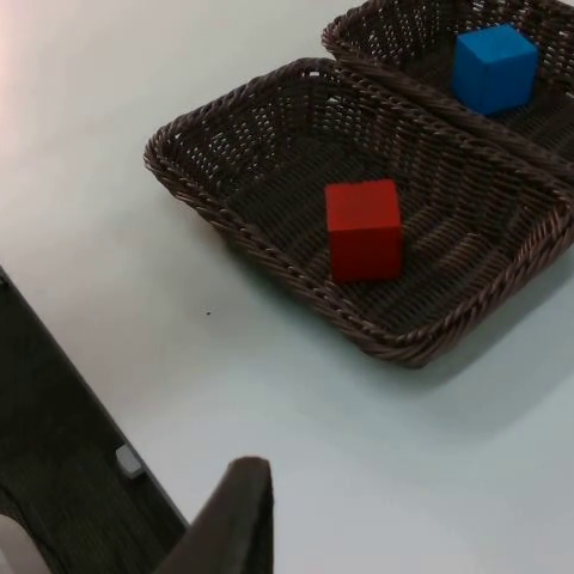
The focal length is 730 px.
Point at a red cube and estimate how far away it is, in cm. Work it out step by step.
Pixel: (361, 209)
Endpoints: (360, 183), (369, 279)
Apparent size = sqrt((369 - 360)^2 + (279 - 183)^2) = 96 px
Actual size: about 6.7 cm
Distance from the camera = focal length * actual size / apparent size = 730 * 6.7 / 96 = 50.9 cm
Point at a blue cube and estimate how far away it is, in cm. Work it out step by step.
Pixel: (494, 62)
Endpoints: (454, 65), (535, 73)
Apparent size = sqrt((535 - 454)^2 + (73 - 65)^2) = 81 px
Actual size: about 6.7 cm
Distance from the camera = focal length * actual size / apparent size = 730 * 6.7 / 81 = 60.4 cm
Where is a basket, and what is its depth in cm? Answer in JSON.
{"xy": [252, 158], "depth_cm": 60.8}
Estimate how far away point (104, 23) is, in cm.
80.9
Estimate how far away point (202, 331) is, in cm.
50.6
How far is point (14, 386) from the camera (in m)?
1.408
